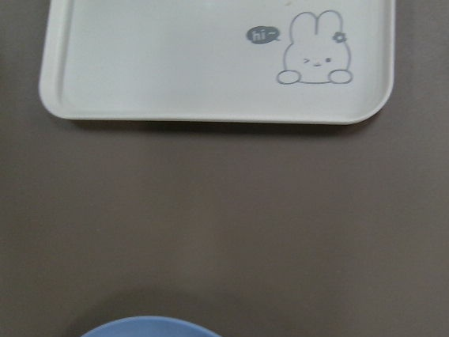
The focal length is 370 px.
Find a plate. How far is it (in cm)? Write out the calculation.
Location: (258, 61)
Edge pixels: (43, 62), (393, 62)
Apparent span = 393 − 43 = 350 px
Actual span ≈ 31.0 cm
Distance from the camera = focal length × actual span / apparent span = 370 × 31.0 / 350 = 32.8 cm
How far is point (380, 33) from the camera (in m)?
0.29
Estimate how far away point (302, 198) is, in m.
0.29
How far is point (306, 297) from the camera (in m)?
0.28
